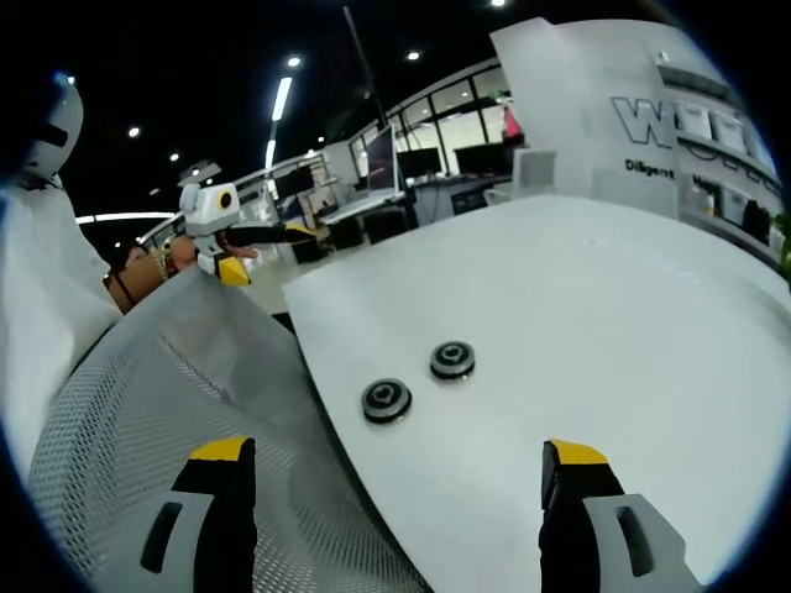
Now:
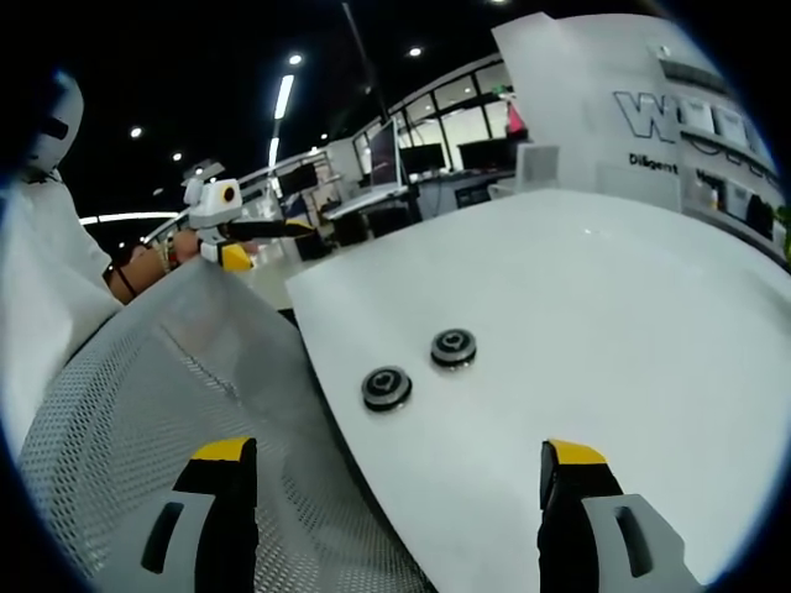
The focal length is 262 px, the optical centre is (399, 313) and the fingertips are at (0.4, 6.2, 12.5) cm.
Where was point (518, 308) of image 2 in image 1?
[516, 318]
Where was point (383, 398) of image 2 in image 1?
[384, 410]
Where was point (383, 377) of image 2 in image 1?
[383, 390]
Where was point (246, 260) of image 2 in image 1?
[243, 275]
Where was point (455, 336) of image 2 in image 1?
[454, 349]
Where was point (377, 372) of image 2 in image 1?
[377, 385]
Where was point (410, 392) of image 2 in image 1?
[410, 404]
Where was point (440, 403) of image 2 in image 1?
[440, 415]
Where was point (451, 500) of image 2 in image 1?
[451, 509]
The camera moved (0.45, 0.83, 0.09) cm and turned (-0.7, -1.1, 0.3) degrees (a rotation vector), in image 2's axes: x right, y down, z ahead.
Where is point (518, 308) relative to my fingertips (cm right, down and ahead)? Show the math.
Match in image 1: (516, 318)
Lens distortion: small
Corrected for the turn = (516, 318) rotated by (0.7, 1.1, -0.3) degrees = (522, 314)
Parallax in y = 314 - 308 = 6 px, too small to triangulate
Depth ≈ 28.5 cm
Right of the camera ≈ 14.0 cm
Down from the camera ≈ -0.7 cm
Offset = (right, down, depth) - fingertips = (14.0, -0.7, 28.5) - (0.4, 6.2, 12.5) = (13.6, -6.9, 16.0) cm
Between the fingers? no
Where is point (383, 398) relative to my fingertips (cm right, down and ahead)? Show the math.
Match in image 1: (384, 410)
Lens distortion: small
Corrected for the turn = (384, 410) rotated by (0.7, 1.1, -0.3) degrees = (390, 406)
Parallax in y = 406 - 398 = 8 px, too small to triangulate
Depth ≈ 20.3 cm
Right of the camera ≈ -1.2 cm
Down from the camera ≈ 6.8 cm
Offset = (right, down, depth) - fingertips = (-1.2, 6.8, 20.3) - (0.4, 6.2, 12.5) = (-1.6, 0.6, 7.8) cm
Between the fingers? no
